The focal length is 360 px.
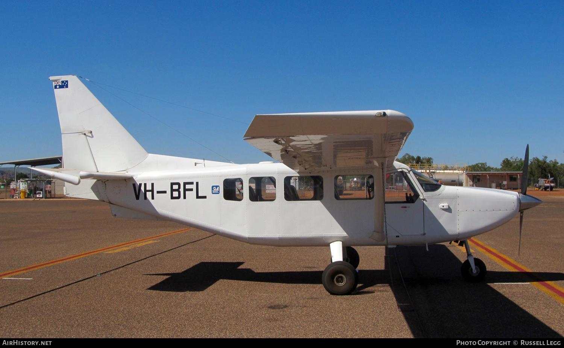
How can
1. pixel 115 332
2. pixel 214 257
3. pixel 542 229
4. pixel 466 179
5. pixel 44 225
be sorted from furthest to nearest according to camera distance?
pixel 466 179, pixel 44 225, pixel 542 229, pixel 214 257, pixel 115 332

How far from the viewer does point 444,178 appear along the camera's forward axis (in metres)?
42.8

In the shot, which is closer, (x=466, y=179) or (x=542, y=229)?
(x=542, y=229)

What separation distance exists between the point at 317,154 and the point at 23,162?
2192 inches

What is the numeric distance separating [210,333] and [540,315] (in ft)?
14.3

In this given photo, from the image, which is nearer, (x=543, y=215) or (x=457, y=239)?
(x=457, y=239)

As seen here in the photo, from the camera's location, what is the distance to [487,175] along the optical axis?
45375 millimetres

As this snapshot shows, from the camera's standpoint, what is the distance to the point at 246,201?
7035 millimetres

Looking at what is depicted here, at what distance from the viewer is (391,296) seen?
586cm

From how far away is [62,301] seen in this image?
5910 mm

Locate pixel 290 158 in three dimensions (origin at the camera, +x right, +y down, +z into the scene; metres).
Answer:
(0.14, -0.27, 6.12)

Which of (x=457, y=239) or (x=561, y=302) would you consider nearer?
(x=561, y=302)

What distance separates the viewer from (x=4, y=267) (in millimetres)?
8586

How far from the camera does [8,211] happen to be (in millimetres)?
26578

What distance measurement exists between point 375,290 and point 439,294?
1042mm

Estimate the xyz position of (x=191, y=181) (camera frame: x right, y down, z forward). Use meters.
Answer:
(-1.84, 0.15, 7.35)

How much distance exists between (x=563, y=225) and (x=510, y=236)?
3896 mm

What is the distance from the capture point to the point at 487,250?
974 centimetres

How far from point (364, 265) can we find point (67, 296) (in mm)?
6007

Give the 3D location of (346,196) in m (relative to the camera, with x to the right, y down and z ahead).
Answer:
(1.23, 0.44, 6.84)

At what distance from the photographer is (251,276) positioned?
757cm

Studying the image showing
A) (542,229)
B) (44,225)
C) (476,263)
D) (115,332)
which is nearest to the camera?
(115,332)

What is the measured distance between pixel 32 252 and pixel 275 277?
25.2ft
